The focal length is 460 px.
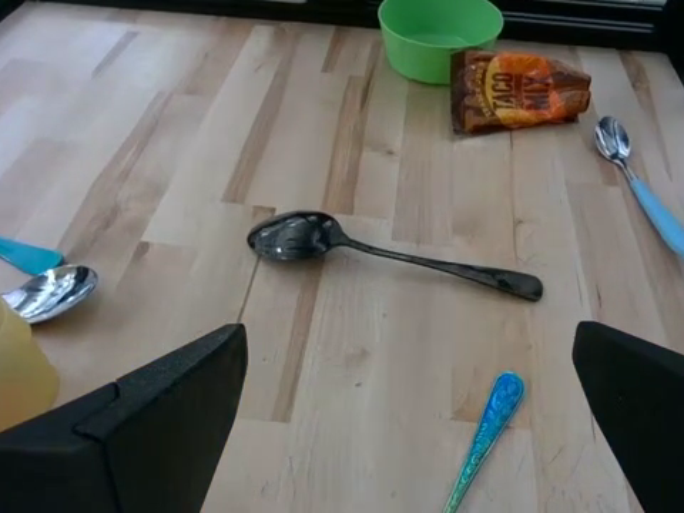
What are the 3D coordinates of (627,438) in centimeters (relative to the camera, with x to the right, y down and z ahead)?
(5.5, 3.5, 8.5)

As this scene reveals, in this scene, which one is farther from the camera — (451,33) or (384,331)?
(451,33)

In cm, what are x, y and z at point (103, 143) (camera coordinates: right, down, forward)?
(-20.0, -9.5, 39.8)

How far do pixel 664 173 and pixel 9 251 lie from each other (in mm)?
501

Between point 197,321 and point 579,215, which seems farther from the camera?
point 579,215

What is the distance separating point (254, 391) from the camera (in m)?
0.263

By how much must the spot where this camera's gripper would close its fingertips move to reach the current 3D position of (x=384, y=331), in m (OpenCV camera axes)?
(0.010, 0.026, 0.176)

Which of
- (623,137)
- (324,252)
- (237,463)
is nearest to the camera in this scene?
(237,463)

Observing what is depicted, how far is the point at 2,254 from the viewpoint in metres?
0.322

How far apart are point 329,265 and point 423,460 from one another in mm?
137

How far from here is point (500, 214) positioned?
0.341 m

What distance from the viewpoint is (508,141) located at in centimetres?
39.2

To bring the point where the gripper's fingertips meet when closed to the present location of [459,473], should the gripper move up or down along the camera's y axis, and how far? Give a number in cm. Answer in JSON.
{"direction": "down", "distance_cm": 9.2}

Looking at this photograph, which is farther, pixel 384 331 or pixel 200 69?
pixel 200 69

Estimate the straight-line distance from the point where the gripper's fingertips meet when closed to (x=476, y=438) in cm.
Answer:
16.3

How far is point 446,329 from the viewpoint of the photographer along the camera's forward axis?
0.931 feet

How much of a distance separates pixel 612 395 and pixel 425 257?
232 mm

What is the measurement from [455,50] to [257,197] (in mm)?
219

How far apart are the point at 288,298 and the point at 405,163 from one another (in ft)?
0.509

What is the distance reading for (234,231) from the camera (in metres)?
0.336

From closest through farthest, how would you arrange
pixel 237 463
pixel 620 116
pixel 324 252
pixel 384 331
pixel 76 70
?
1. pixel 237 463
2. pixel 384 331
3. pixel 324 252
4. pixel 620 116
5. pixel 76 70

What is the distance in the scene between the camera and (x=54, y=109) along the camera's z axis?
427mm

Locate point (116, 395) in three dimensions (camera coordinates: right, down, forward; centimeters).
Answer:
(-3.4, 2.1, 7.2)

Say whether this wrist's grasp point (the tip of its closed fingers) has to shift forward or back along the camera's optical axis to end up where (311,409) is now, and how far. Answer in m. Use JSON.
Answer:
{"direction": "forward", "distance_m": 0.147}

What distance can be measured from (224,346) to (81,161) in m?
0.357

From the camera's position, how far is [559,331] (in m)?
0.281

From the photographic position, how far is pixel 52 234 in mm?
336
